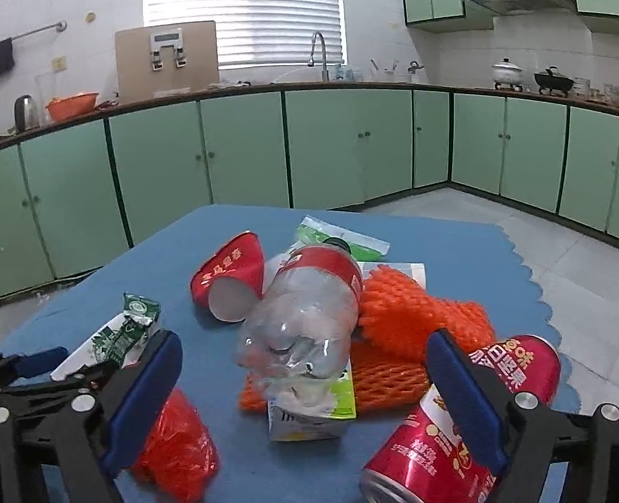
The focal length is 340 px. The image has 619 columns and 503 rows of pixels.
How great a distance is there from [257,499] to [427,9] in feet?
9.83

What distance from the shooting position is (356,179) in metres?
1.96

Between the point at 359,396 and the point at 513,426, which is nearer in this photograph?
the point at 513,426

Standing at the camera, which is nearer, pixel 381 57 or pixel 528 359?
pixel 528 359

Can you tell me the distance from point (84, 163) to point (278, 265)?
135.9 centimetres

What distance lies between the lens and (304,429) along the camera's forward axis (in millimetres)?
182

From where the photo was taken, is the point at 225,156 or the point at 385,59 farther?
the point at 385,59

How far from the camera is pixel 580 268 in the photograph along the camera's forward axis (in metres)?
1.22

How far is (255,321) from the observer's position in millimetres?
170

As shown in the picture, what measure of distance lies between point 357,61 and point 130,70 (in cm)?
165.6

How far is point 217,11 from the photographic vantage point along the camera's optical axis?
165.1cm

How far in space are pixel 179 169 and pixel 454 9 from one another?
7.419 ft

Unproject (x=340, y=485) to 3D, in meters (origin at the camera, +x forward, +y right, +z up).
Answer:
(0.161, 0.018, -0.137)

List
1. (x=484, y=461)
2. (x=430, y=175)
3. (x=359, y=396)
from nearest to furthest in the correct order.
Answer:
1. (x=484, y=461)
2. (x=359, y=396)
3. (x=430, y=175)

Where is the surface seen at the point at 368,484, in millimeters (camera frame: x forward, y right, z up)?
(126, 27, -108)

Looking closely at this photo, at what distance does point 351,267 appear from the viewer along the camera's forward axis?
22.7 centimetres

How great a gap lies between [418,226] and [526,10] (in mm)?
2606

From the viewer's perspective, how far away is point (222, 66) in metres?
1.82

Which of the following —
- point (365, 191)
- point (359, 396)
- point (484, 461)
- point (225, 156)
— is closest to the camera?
point (484, 461)

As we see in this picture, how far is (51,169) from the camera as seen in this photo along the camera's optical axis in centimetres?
112.9

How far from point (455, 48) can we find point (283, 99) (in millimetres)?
1992

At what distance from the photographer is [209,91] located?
1.39 meters

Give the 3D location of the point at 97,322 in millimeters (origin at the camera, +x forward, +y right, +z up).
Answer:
(310, -232, -80)
